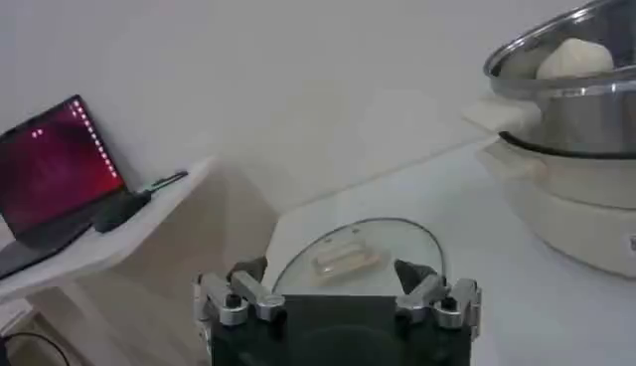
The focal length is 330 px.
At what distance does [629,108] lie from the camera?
23.5 cm

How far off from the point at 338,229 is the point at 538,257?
337 mm

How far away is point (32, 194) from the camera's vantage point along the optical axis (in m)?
0.863

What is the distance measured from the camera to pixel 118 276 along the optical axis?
1.021 meters

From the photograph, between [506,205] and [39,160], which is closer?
[506,205]

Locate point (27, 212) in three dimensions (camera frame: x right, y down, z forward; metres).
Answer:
(-0.778, 0.078, 0.877)

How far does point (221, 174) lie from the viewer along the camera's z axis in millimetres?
831

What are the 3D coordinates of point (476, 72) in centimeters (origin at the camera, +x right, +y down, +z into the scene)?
(32.3, -22.4, 65.5)

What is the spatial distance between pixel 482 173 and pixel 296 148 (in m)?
0.398

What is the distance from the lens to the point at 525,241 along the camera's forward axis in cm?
42.3

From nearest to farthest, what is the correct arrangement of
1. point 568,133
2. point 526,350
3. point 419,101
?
1. point 568,133
2. point 526,350
3. point 419,101

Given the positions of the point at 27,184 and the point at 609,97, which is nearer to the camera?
the point at 609,97

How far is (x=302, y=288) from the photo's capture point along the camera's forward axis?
538 millimetres

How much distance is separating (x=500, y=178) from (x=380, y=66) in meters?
0.412

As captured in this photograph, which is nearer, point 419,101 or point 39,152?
point 419,101

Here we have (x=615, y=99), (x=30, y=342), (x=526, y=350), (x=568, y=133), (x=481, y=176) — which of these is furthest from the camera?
(x=30, y=342)

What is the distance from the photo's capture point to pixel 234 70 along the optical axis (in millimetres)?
717

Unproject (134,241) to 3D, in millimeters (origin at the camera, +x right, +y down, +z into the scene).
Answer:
(-264, 84, 476)

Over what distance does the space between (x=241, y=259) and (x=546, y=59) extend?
0.819m

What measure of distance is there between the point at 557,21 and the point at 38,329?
1.543 metres

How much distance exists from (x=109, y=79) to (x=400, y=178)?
709mm

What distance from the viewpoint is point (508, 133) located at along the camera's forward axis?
13.85 inches

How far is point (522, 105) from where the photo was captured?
298 millimetres
